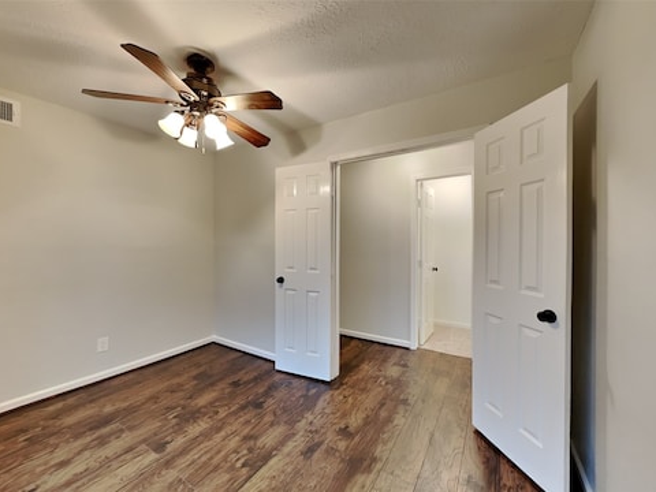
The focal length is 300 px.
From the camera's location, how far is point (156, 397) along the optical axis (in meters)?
2.50

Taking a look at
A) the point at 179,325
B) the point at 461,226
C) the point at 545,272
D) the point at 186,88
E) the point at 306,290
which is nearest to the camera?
the point at 545,272

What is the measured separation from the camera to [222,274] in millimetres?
3722

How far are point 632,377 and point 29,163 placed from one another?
12.6ft

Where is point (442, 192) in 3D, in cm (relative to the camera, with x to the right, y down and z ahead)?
(176, -83, 450)

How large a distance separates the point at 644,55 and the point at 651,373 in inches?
41.3

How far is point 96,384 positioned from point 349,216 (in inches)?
124

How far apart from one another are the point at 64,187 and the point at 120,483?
2296 mm

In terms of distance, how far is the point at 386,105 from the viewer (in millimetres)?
2452

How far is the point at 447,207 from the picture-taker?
4497 millimetres

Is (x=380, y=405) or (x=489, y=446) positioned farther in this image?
(x=380, y=405)

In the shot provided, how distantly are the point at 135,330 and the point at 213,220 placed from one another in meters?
1.47

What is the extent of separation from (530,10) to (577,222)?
3.77ft

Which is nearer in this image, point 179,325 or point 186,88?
point 186,88

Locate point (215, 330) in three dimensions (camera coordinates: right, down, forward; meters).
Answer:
(-1.42, 1.06, 3.78)

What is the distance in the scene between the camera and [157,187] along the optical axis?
321cm

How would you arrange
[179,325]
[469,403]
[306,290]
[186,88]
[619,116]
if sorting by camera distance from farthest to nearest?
[179,325] > [306,290] > [469,403] > [186,88] > [619,116]

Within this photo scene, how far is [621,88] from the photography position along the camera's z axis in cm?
111

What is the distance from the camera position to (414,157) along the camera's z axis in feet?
11.4

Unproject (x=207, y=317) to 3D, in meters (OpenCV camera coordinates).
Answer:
(-1.50, 0.89, 3.71)

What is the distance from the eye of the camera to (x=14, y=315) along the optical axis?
2345 mm

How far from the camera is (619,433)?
43.4 inches

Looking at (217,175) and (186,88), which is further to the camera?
(217,175)
